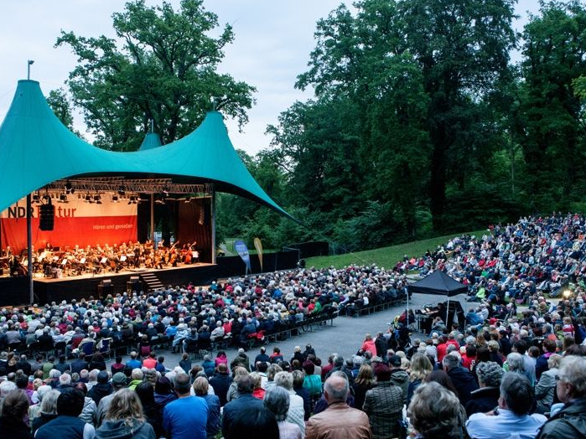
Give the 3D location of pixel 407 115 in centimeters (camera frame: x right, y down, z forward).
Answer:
(662, -606, 3168)

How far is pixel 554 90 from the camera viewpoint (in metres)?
34.5

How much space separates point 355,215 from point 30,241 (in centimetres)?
2402

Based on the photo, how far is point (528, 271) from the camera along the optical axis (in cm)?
1924

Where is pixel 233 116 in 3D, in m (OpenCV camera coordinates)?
(-3.88, -6.70, 35.68)

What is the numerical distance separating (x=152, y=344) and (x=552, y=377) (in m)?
9.56

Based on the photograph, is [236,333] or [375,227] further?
[375,227]

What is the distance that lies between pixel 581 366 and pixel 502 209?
33195 mm

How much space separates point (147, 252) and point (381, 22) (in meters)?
20.5

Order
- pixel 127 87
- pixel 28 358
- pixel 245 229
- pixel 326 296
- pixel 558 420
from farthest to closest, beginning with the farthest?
pixel 245 229 → pixel 127 87 → pixel 326 296 → pixel 28 358 → pixel 558 420

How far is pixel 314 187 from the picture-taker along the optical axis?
42574mm

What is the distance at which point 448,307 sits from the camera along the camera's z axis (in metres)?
14.0

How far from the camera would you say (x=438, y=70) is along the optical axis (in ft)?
104

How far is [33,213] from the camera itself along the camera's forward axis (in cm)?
2365

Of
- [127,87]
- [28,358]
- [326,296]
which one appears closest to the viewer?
[28,358]

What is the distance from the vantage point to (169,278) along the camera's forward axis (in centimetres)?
2371

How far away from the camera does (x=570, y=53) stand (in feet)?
113

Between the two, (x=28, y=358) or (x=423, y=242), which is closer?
(x=28, y=358)

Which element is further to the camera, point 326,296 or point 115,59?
point 115,59

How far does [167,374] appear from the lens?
6914mm

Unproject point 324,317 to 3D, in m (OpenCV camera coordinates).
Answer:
(0.88, 2.71, 15.17)

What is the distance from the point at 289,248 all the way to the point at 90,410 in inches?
1092

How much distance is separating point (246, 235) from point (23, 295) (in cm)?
2485
